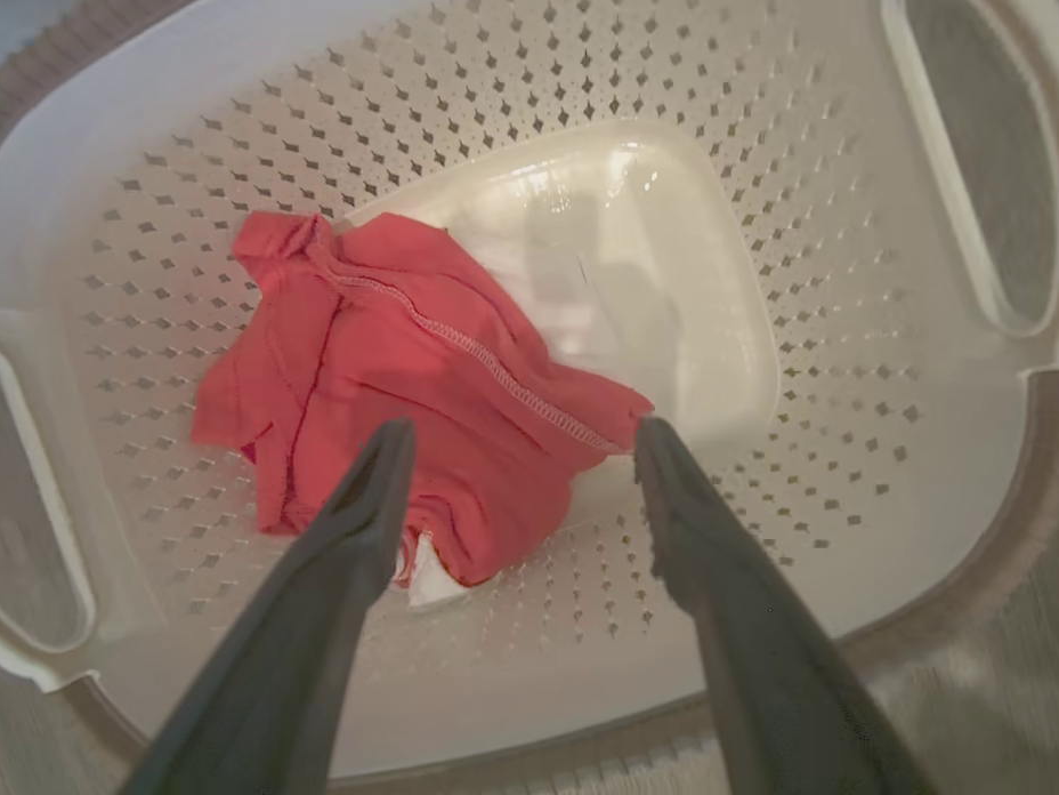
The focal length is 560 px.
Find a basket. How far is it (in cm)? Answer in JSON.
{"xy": [958, 451], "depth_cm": 15.6}
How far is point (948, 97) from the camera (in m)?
0.295
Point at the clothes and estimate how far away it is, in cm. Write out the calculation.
Position in the image: (387, 374)
Edges: (235, 239), (534, 548)
Size in the image = sqrt((534 - 235)^2 + (548 - 239)^2) = 430 px
Real size: about 20.2 cm
Depth = focal length * real size / size in the image = 560 * 20.2 / 430 = 26.3 cm
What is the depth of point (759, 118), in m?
0.198
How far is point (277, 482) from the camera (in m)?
0.263
